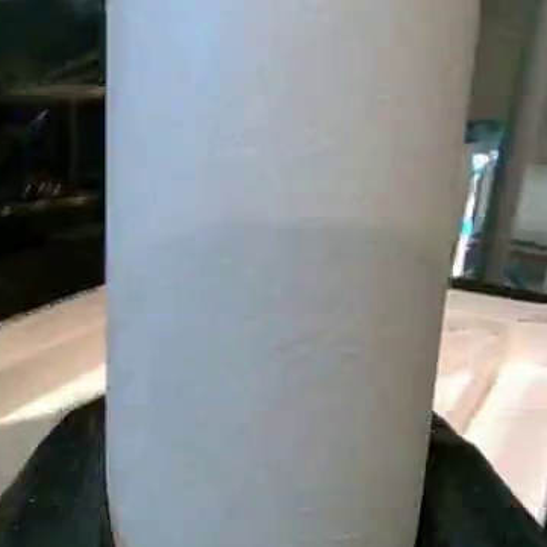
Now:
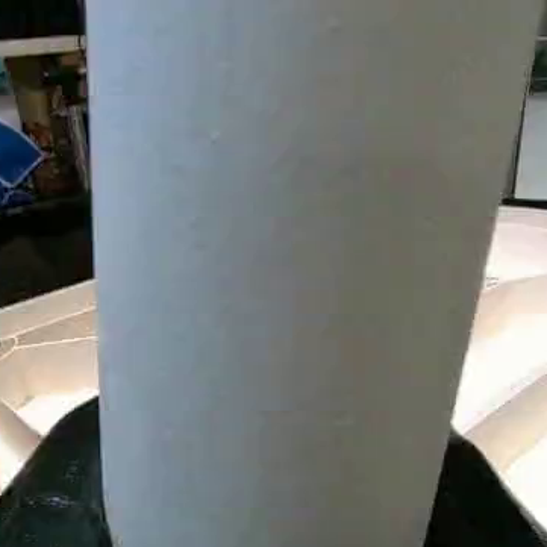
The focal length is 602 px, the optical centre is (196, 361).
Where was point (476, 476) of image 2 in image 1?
on the gripper
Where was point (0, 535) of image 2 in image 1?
on the gripper
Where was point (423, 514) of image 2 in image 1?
on the gripper
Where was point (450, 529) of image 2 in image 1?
on the gripper
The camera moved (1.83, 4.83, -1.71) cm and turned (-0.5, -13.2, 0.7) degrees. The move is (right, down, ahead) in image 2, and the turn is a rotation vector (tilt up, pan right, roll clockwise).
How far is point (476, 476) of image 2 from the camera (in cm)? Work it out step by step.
In image 1: it moves with the camera, so can't triangulate
Depth by eye ≈ 7.2 cm
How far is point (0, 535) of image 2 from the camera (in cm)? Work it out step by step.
In image 1: it moves with the camera, so can't triangulate
Depth by eye ≈ 6.2 cm
